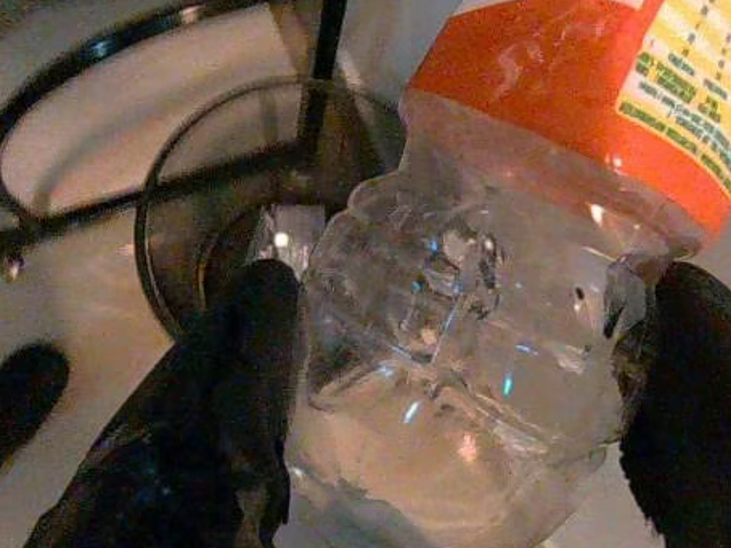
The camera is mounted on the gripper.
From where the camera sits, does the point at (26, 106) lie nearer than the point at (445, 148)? no
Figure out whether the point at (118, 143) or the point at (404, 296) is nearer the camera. point at (404, 296)
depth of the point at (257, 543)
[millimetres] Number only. 72
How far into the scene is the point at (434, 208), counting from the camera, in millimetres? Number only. 86
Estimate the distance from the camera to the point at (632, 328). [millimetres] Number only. 81
